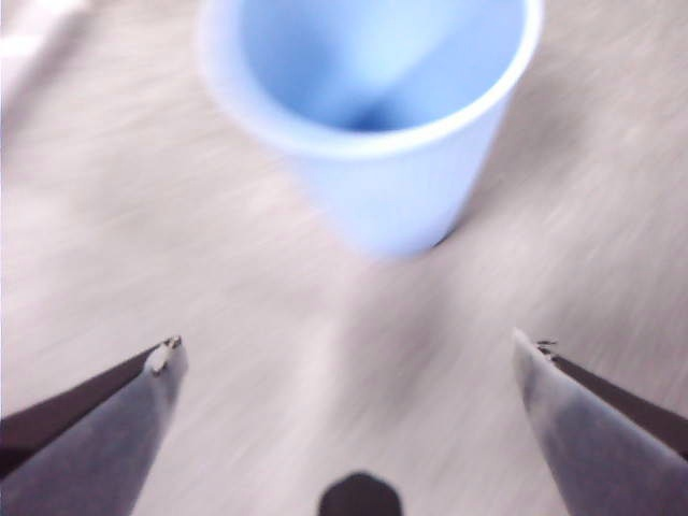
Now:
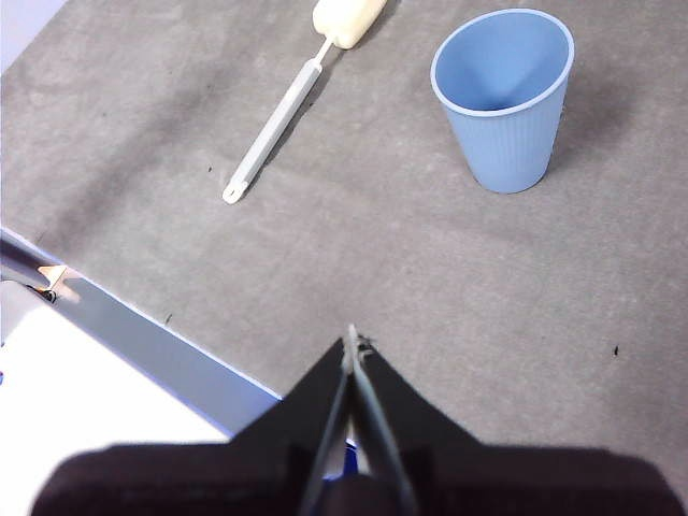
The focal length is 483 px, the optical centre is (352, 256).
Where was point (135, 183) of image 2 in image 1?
out of view
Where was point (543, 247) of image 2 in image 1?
[452, 368]
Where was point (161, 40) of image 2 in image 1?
out of view
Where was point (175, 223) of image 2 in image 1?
out of view
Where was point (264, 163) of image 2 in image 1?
out of view
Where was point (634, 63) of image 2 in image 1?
[585, 50]
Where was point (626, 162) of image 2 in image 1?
[579, 216]
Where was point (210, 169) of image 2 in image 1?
out of view
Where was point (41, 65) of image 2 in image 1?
out of view
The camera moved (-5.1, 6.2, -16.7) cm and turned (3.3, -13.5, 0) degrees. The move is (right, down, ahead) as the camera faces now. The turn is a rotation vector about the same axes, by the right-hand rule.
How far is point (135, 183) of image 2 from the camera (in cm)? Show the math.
Same point in image 1: out of view, so can't triangulate
Depth: about 51.3 cm
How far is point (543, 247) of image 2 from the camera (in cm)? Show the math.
Same point in image 1: (452, 368)
Lens distortion: small
Without the rotation = (452, 368) rotated by (-3.3, 13.5, 0) degrees = (582, 409)
Disparity in y = 409 - 247 = 162 px
Pixels from centre = 409 - 256 = 153 px
Depth = (focal length * move down - pixels from centre * move ahead) / disparity = (483 * 6.2 - 153 * (-16.7)) / 162 = (2994.6 - (-2555.1)) / 162 = 5549.7 / 162 = 34.3 cm
